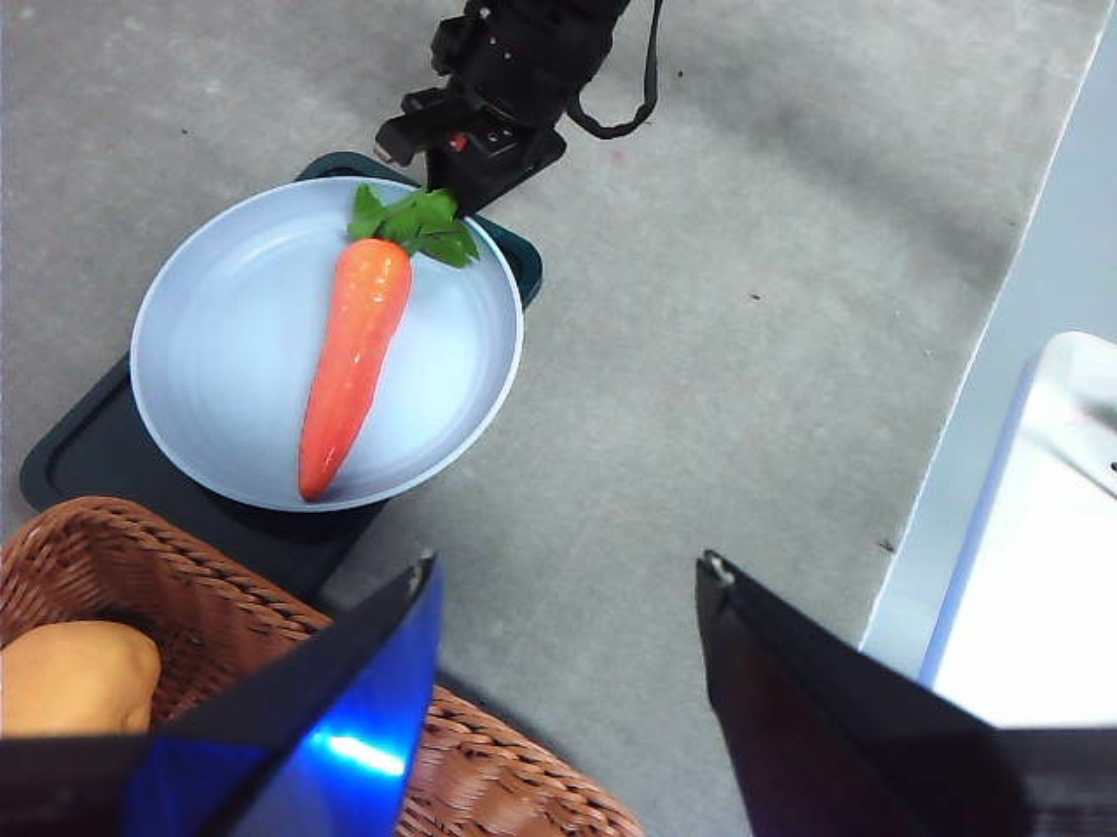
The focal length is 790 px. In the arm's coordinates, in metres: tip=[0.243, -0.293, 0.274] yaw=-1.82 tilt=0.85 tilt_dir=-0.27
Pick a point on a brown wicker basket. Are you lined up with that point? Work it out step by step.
Brown wicker basket: at (95, 557)
Going straight down, the gripper lands at: (560, 750)
Gap right in the image: about -0.203 m
Gap up in the image: about 0.073 m
Image right, in the arm's axes = (cos(yaw), sin(yaw)) = (cos(-1.82), sin(-1.82)) = (-0.247, -0.969)
Image up, in the arm's axes = (-sin(yaw), cos(yaw)) = (0.969, -0.247)
Move = gap right * image right + gap up * image up = -0.203 * (-0.247, -0.969) + 0.073 * (0.969, -0.247) = (0.121, 0.179) m
New position = tip + move = (0.243, -0.293) + (0.121, 0.179) = (0.364, -0.114) m
Length of the move = sqrt(0.121^2 + 0.179^2) = 0.216 m
Lined up (within 0.02 m)? 0.216 >= 0.02, so no
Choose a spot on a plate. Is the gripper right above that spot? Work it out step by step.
Plate: at (231, 321)
Going straight down, the gripper lands at: (560, 750)
Gap right in the image: about -0.185 m
Gap up in the image: about 0.220 m
Image right, in the arm's axes = (cos(yaw), sin(yaw)) = (cos(-1.82), sin(-1.82)) = (-0.247, -0.969)
Image up, in the arm's axes = (-sin(yaw), cos(yaw)) = (0.969, -0.247)
Move = gap right * image right + gap up * image up = -0.185 * (-0.247, -0.969) + 0.220 * (0.969, -0.247) = (0.259, 0.125) m
New position = tip + move = (0.243, -0.293) + (0.259, 0.125) = (0.502, -0.168) m
Length of the move = sqrt(0.259^2 + 0.125^2) = 0.288 m
Lined up (within 0.02 m)? 0.288 >= 0.02, so no
